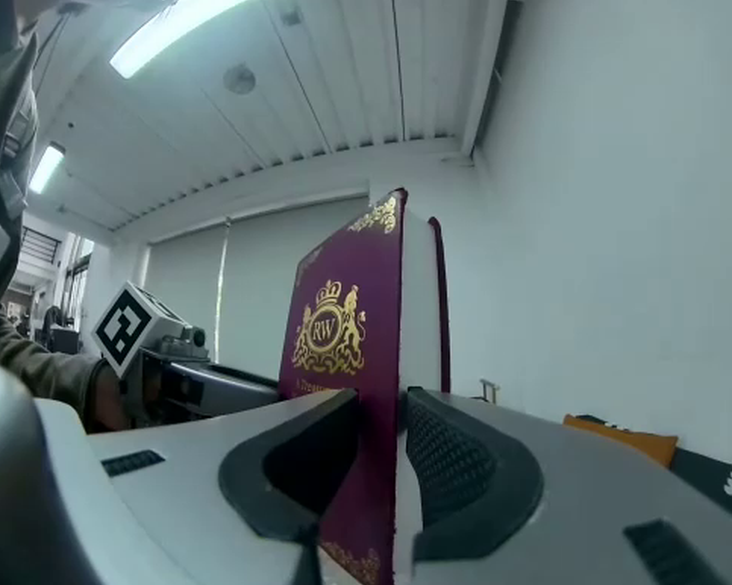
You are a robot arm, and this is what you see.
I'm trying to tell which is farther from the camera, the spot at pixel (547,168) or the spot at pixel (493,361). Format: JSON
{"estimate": "spot at pixel (493,361)"}
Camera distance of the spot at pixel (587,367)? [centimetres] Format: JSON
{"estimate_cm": 78.0}
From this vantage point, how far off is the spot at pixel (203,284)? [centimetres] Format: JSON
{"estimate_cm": 240.3}
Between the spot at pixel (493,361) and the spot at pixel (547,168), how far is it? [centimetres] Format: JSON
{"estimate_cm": 130.1}
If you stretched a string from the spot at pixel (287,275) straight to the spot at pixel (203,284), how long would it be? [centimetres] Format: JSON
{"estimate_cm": 117.5}
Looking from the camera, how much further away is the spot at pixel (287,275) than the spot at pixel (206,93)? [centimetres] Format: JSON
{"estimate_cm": 97.9}
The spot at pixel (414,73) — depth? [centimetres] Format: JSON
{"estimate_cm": 119.3}
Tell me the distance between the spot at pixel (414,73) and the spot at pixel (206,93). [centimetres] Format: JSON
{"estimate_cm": 154.6}
